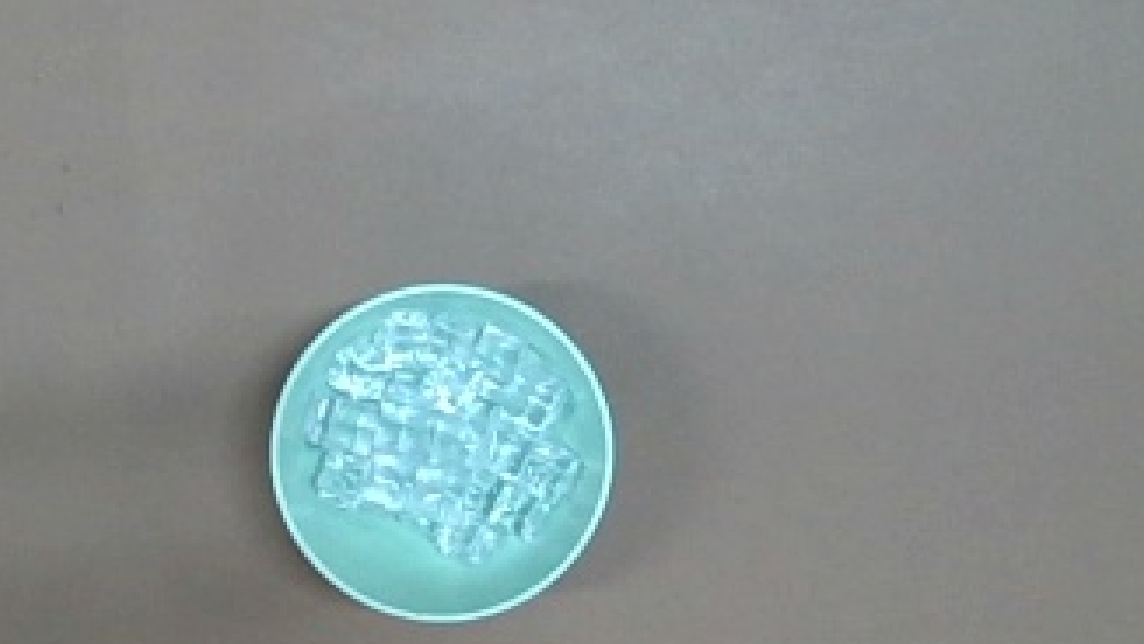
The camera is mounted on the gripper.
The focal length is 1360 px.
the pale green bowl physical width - 5 inches.
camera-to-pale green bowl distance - 22 inches.
